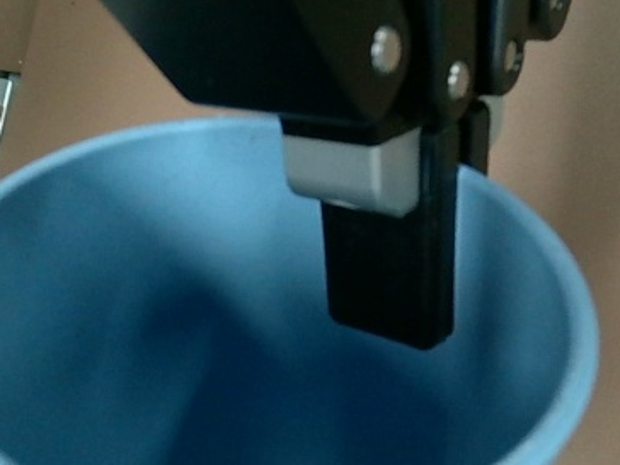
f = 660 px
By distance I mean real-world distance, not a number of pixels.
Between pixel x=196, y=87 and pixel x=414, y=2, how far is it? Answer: 3.4 centimetres
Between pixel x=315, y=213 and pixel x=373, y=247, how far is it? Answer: 2.1 centimetres
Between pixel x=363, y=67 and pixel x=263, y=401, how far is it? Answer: 9.0 centimetres
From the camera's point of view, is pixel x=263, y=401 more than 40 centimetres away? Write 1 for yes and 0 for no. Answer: 0
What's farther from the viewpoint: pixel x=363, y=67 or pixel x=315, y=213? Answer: Pixel x=315, y=213 is further.
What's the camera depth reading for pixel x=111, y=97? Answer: Its depth is about 45.8 centimetres.
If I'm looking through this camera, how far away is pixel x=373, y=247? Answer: 12.0 centimetres from the camera.
